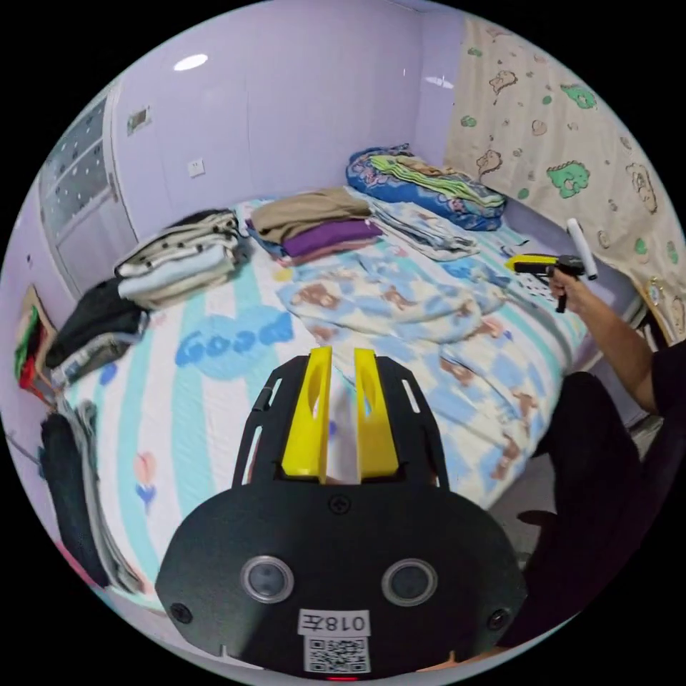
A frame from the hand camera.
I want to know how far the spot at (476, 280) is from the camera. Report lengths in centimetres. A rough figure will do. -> 44 centimetres
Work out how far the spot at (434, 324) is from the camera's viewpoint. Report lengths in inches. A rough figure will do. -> 12 inches
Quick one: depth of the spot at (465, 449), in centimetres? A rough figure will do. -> 20 centimetres
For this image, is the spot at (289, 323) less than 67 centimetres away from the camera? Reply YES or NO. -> YES
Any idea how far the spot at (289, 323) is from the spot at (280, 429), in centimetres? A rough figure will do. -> 27 centimetres
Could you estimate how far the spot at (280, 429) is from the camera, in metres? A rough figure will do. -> 0.07 metres
